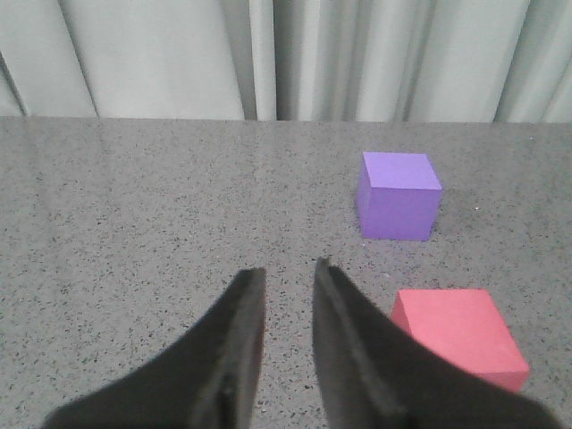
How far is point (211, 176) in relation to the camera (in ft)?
1.60

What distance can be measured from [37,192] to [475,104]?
55.0cm

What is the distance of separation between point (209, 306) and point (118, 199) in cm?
17.4

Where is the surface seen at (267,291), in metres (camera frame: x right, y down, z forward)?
(-0.015, 0.079, 0.355)

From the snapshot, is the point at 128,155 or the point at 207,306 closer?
the point at 207,306

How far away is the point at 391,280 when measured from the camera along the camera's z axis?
0.37 meters

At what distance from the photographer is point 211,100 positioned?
0.59 m

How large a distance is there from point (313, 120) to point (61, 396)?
0.45 m

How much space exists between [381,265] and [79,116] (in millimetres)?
450

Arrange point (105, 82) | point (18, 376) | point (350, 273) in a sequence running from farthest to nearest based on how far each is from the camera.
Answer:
point (105, 82)
point (350, 273)
point (18, 376)

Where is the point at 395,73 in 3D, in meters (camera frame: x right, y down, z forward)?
(0.145, -0.162, 0.589)

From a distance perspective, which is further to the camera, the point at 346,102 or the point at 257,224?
the point at 346,102

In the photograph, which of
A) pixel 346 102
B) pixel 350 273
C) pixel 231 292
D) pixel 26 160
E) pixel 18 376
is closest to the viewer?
pixel 231 292

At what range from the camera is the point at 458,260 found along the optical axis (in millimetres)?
390

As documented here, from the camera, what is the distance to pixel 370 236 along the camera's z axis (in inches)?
16.07

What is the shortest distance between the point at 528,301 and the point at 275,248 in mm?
212

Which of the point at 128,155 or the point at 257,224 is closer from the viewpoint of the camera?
the point at 257,224

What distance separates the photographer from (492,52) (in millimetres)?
561

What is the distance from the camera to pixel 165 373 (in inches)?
2.65

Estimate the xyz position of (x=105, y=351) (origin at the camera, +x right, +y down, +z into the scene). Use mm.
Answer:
(-126, 109, 307)

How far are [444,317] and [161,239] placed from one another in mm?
252

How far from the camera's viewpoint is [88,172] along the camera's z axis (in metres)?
0.49

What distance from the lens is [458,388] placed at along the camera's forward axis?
66 millimetres
